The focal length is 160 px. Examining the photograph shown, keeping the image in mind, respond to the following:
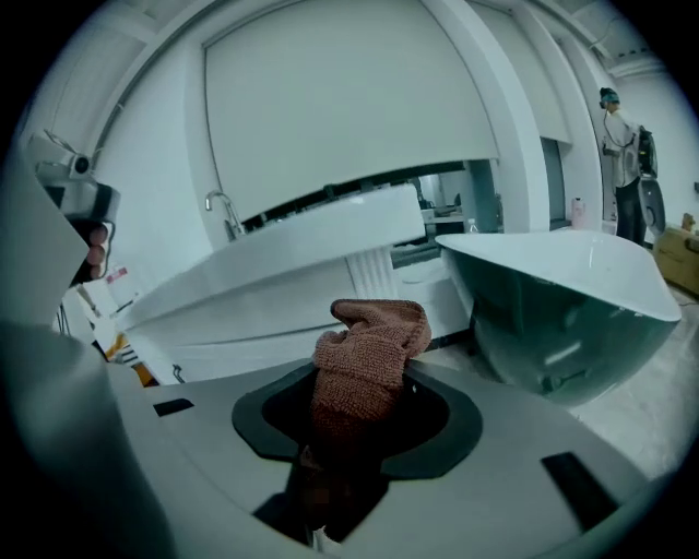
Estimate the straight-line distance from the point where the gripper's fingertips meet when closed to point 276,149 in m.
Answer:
0.939

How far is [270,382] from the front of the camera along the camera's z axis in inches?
2.61

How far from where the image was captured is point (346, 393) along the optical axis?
0.071 m

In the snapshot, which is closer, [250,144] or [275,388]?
[275,388]

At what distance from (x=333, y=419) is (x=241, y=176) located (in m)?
1.030

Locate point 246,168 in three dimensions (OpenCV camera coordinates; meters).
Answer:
(-0.550, -0.560, 0.670)

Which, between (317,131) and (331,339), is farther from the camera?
(317,131)

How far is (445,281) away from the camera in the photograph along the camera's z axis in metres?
0.689

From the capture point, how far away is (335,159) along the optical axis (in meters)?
0.666

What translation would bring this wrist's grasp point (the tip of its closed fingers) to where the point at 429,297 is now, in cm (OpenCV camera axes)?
(35.6, 3.8, 60.7)

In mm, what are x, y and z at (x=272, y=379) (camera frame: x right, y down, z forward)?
(-41, 51, 71)

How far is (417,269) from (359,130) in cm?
73.6

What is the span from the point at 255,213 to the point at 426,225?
119.7cm

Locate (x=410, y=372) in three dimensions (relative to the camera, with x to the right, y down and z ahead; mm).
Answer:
(29, 49, 75)

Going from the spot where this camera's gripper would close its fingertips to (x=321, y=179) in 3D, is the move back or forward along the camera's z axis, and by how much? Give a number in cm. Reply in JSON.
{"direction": "forward", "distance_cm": 59.2}

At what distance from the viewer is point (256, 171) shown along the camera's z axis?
679 millimetres

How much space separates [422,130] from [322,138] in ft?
1.546

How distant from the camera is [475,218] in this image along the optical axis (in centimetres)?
102.0

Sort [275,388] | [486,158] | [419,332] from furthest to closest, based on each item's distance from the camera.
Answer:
[486,158]
[419,332]
[275,388]

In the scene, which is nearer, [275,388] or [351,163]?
[275,388]

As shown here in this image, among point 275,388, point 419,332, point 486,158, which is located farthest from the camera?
point 486,158

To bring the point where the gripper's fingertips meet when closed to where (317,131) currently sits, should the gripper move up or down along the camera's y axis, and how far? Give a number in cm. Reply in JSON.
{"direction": "up", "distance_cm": 73.7}

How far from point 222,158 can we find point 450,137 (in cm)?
119.0

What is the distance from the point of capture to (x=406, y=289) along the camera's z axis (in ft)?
2.314

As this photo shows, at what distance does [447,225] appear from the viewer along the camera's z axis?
122.7cm

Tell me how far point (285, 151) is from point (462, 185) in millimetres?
1243

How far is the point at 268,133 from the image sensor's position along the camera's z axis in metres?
0.611
